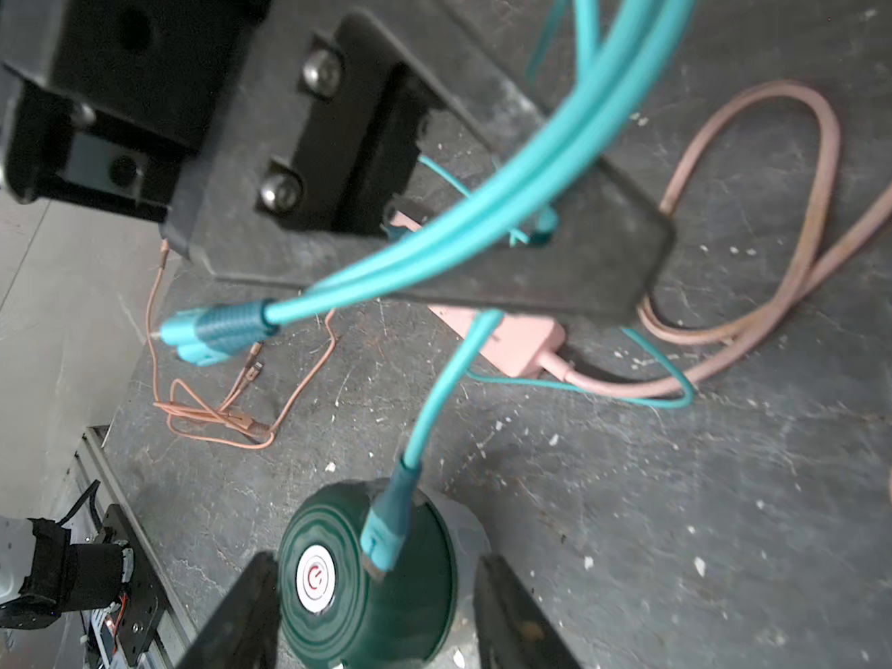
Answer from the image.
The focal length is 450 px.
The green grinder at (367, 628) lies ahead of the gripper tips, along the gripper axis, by 0.055 m.
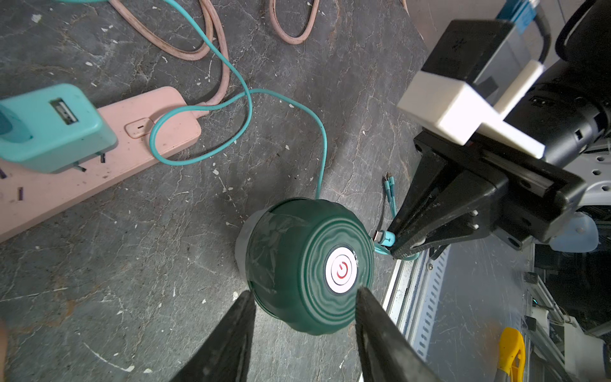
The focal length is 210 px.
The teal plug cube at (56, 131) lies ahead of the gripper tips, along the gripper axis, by 0.042 m.
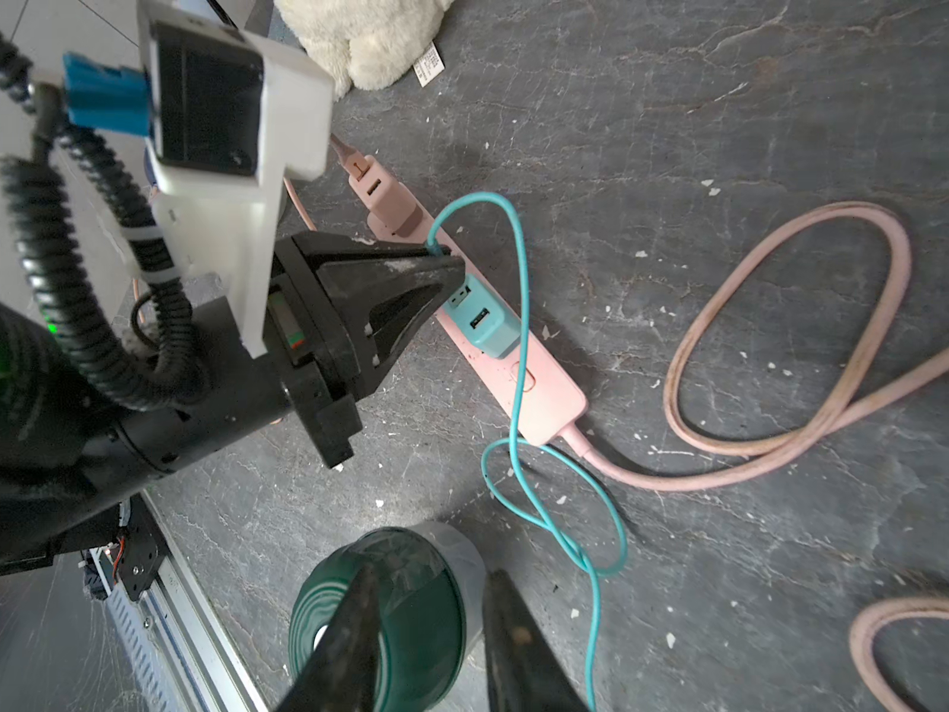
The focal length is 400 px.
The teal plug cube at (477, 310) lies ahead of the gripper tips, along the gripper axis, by 0.153 m.
